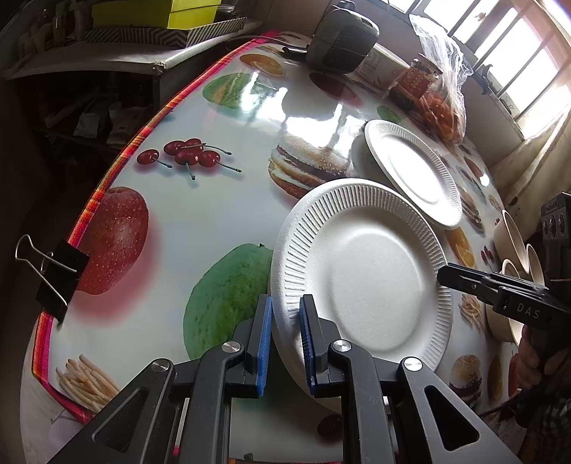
the surface at (208, 222) distance from viewpoint: 152 mm.
the surface at (341, 146) distance from viewpoint: 240 mm.
the surface at (287, 348) distance from viewpoint: 112 mm.
the surface at (191, 183) distance from viewpoint: 160 mm.
the surface at (434, 189) distance from viewpoint: 267 mm.
the surface at (278, 377) distance from viewpoint: 121 mm.
measured distance the surface at (341, 146) to the surface at (191, 183): 164 mm.
